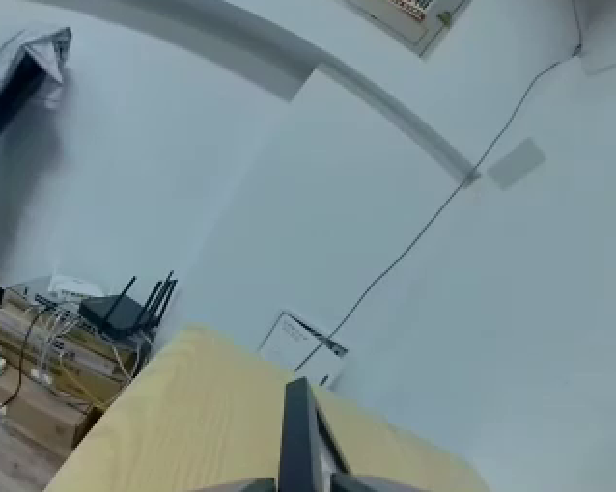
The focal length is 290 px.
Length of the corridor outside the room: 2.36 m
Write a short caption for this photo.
Tilted view of a room's pale wall and wooden surface
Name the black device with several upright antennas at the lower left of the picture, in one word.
router
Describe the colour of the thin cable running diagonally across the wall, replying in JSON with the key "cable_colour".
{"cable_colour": "black"}
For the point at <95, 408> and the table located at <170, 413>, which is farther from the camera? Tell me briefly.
I'd go with the point at <95, 408>.
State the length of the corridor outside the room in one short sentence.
The corridor outside the room is 2.36 m long.
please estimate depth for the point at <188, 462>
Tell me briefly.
15.9 centimeters.
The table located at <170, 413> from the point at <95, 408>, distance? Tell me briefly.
About 83.7 centimeters, straight-line.
